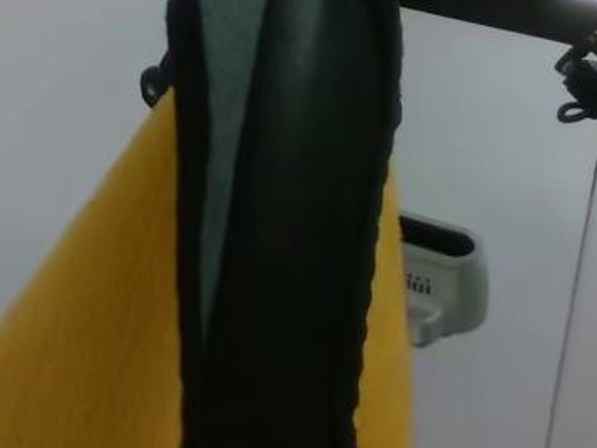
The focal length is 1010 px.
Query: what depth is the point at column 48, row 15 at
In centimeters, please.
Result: approx. 88.9 cm
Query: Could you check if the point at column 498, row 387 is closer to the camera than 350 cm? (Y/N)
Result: Y
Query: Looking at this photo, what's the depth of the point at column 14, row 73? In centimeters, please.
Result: approx. 86.8 cm
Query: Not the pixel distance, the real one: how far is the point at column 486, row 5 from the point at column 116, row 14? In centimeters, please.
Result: approx. 311.7 cm
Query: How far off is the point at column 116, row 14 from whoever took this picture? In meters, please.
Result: approx. 0.901 m
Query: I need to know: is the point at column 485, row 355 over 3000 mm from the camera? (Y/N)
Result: N
